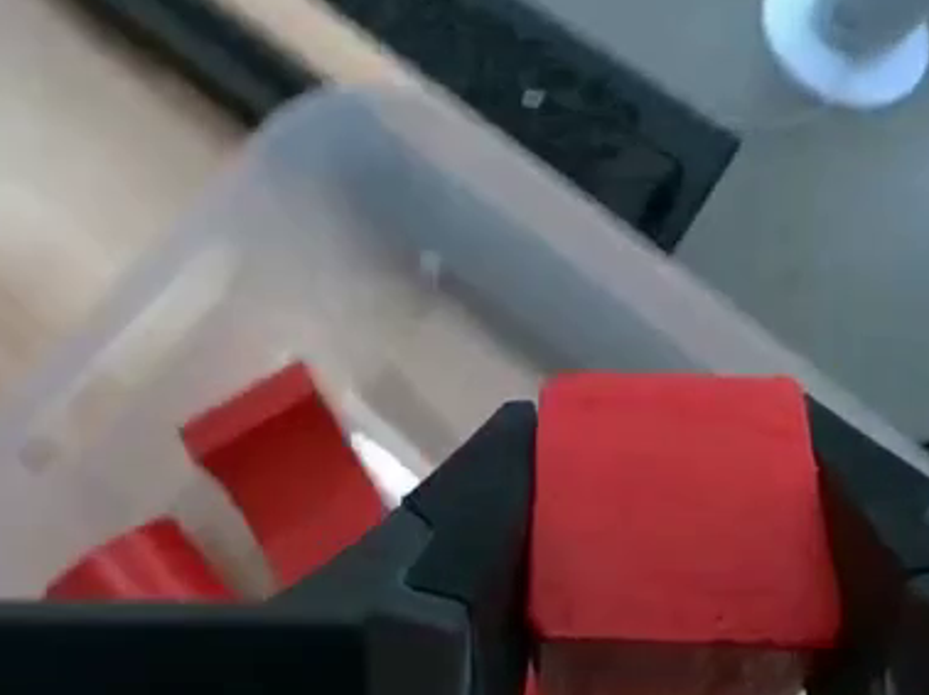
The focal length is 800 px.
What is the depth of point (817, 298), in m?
1.221
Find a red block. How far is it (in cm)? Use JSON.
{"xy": [269, 443], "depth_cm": 17.7}
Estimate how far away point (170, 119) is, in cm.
23.0
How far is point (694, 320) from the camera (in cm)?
15.5
